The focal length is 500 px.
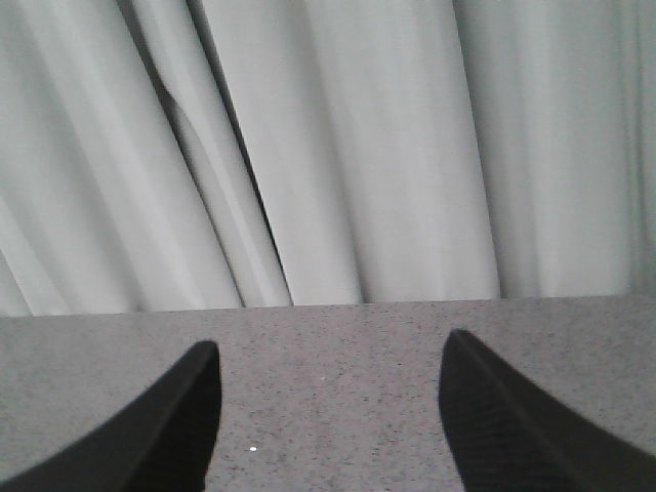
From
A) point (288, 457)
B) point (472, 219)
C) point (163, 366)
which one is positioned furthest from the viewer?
point (163, 366)

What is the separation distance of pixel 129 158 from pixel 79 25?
15.7 centimetres

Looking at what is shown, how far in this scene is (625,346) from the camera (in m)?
0.478

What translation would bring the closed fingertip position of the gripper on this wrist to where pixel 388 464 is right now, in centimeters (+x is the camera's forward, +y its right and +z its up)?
(30.1, 4.7, -15.8)

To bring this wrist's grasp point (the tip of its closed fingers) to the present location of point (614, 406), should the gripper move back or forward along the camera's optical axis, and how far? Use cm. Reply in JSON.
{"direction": "forward", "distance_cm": 30.5}

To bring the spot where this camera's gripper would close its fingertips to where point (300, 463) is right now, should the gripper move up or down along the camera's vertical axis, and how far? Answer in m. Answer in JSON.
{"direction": "down", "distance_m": 0.167}

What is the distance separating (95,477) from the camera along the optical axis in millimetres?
65

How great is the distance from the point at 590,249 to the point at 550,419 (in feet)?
1.739

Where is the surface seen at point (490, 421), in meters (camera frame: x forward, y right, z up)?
(0.086, 0.027, -0.032)

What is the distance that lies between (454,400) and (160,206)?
0.602m

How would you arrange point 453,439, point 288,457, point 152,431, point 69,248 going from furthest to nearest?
1. point 69,248
2. point 288,457
3. point 453,439
4. point 152,431

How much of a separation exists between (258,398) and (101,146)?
393 millimetres

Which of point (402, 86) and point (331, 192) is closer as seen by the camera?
point (402, 86)

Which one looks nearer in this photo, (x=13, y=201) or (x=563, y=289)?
(x=563, y=289)

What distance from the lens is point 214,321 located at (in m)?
0.676

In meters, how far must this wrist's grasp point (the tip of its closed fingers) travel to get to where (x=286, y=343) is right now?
0.492

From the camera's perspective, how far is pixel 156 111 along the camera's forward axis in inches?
23.59

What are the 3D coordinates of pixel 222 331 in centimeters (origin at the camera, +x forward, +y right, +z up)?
(65.1, -14.1, -12.5)

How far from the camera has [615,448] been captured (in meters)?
0.068

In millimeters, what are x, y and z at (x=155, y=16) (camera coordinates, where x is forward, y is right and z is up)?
(544, -190, 235)

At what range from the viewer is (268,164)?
0.577 metres

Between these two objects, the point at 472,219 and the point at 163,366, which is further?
the point at 163,366

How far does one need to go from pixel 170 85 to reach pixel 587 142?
45.4 cm

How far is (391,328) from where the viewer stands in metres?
0.581

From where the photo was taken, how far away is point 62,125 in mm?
665

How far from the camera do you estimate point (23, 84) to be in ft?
2.064

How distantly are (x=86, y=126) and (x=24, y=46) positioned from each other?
0.371 ft
